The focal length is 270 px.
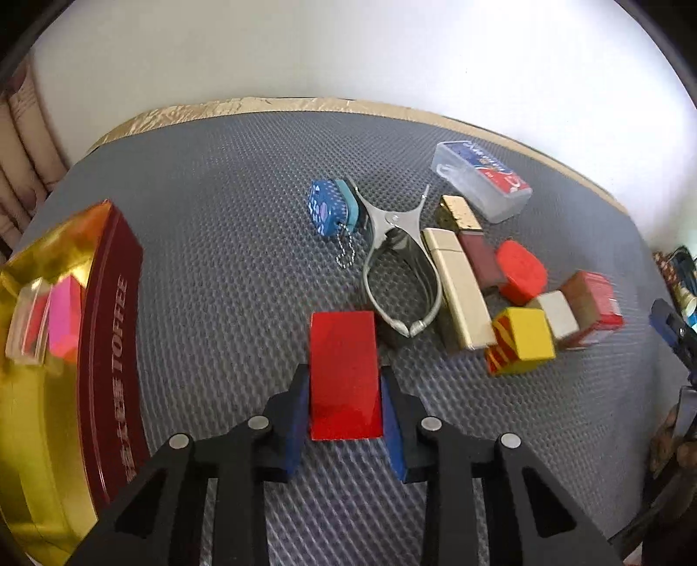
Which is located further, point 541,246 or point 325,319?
point 541,246

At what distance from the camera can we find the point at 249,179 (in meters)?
0.20

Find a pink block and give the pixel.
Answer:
[65, 314]

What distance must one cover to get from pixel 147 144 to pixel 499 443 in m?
0.44

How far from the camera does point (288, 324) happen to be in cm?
13.9

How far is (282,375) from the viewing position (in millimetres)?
125

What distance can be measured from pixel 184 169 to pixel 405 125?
0.861 ft

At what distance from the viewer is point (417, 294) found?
0.504ft

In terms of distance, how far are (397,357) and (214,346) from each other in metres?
0.10

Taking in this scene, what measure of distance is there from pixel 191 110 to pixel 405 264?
0.41m

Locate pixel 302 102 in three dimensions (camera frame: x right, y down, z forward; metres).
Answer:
(-0.060, -0.279, 0.301)

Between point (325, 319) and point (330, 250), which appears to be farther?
point (330, 250)

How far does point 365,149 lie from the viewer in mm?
234

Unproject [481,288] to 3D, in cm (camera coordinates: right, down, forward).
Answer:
(8.2, -0.7, 14.7)

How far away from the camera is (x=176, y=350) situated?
12.4 centimetres

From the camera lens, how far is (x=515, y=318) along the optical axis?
0.12 m

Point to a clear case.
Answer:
[25,321]

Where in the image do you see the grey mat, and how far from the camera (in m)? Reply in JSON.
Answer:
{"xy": [218, 261], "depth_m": 0.155}

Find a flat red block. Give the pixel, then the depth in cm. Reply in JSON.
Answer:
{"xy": [343, 348], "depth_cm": 11.6}

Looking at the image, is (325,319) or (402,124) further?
(402,124)

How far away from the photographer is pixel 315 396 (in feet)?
0.35
